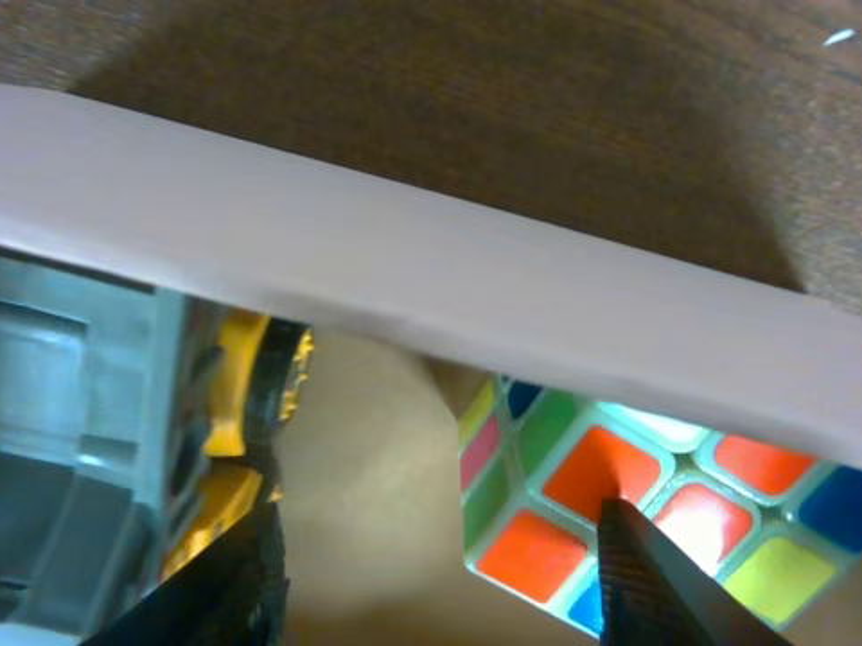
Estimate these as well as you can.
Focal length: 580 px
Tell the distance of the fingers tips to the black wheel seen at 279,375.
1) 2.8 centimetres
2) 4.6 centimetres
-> 2
